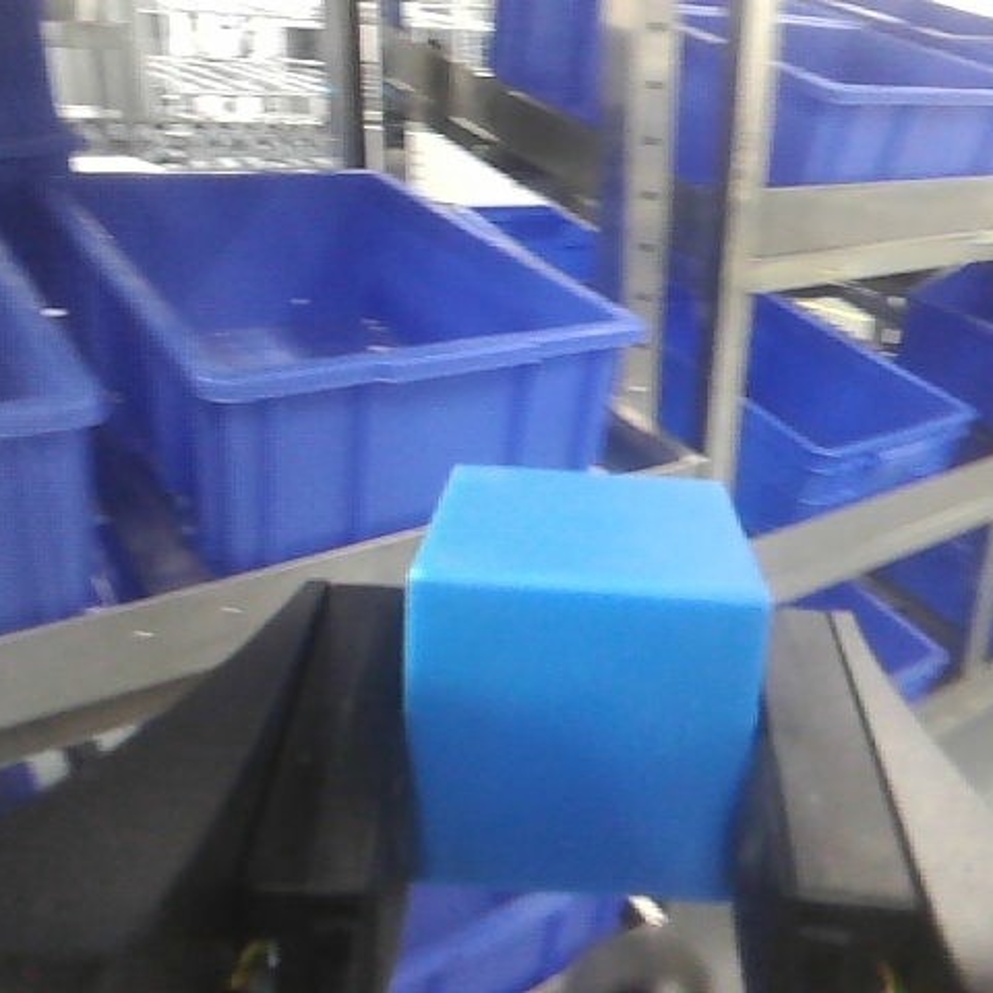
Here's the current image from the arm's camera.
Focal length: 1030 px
### Would you mind estimating how wide the blue block near 582,685 is?
(A) 0.032 m
(B) 0.019 m
(C) 0.007 m
(D) 0.011 m
A

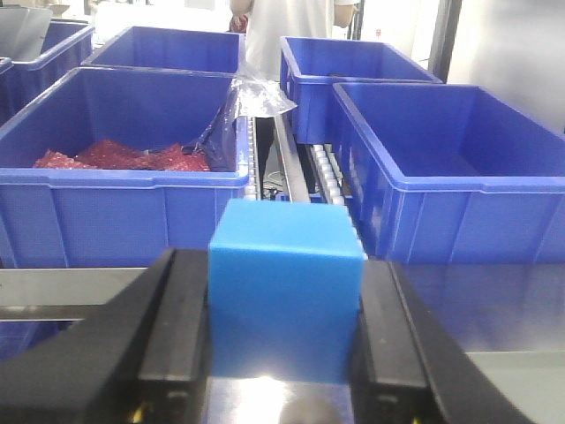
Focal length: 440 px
### Would you mind estimating how wide the small matte bright blue cube near 283,291 is?
(A) 0.020 m
(B) 0.032 m
B

